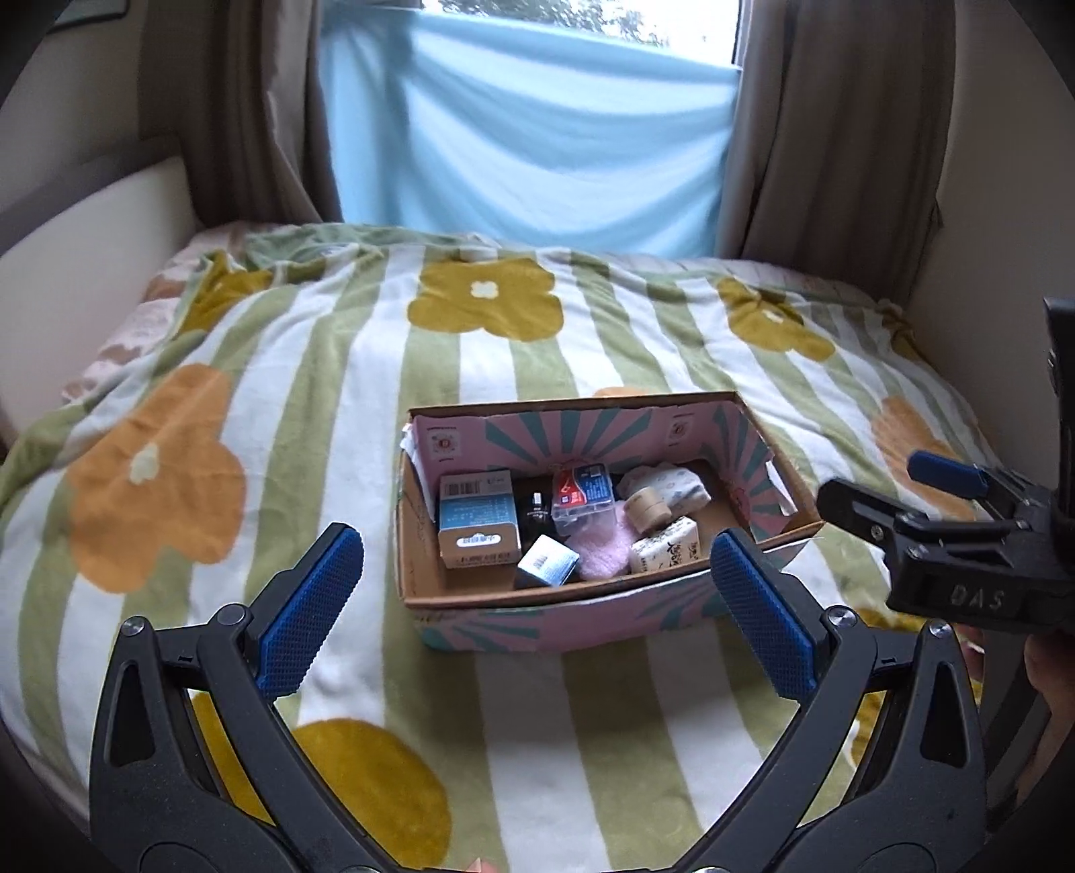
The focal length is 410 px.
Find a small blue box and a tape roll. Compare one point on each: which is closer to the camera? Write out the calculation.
Small blue box: at (548, 563), depth ≈ 31.1 cm
Tape roll: at (646, 510), depth ≈ 35.0 cm
Compare the depths: 31.1 < 35.0
Answer: small blue box
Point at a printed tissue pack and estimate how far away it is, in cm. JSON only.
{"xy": [668, 551], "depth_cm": 33.1}
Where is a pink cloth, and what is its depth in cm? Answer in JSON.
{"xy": [605, 553], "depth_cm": 33.9}
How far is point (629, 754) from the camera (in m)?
0.242
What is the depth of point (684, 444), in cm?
44.1
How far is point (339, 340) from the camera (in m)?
0.517
